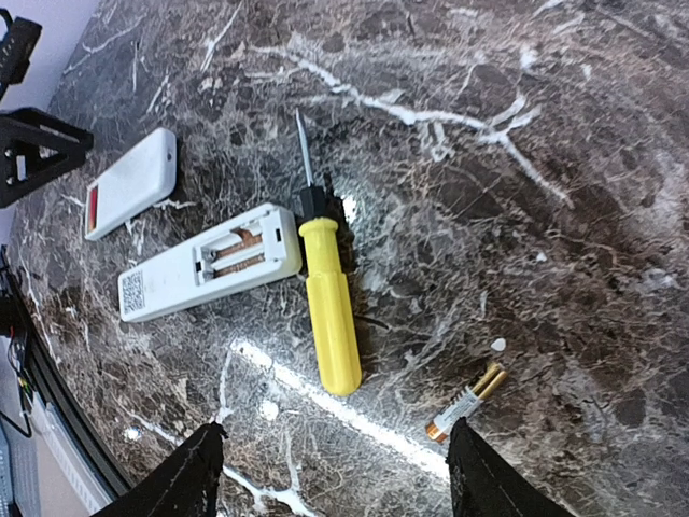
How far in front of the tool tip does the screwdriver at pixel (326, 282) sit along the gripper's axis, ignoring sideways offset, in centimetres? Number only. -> 8.3
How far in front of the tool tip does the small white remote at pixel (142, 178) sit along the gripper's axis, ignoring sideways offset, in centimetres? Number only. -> 18.1
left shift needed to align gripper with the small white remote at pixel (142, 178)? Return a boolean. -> true
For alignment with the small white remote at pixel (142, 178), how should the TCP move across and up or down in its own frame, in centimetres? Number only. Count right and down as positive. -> [-14.2, -3.7]
